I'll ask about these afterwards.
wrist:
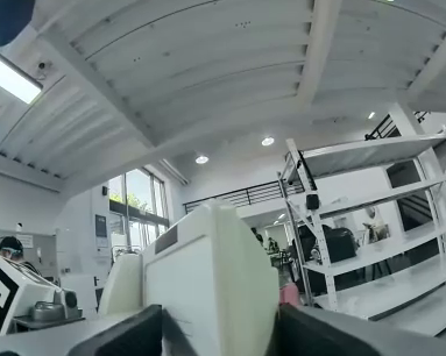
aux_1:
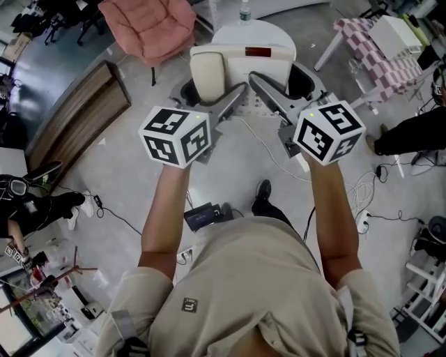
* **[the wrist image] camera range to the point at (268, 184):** 7.66 metres
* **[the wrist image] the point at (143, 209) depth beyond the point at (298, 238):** 3.79 metres
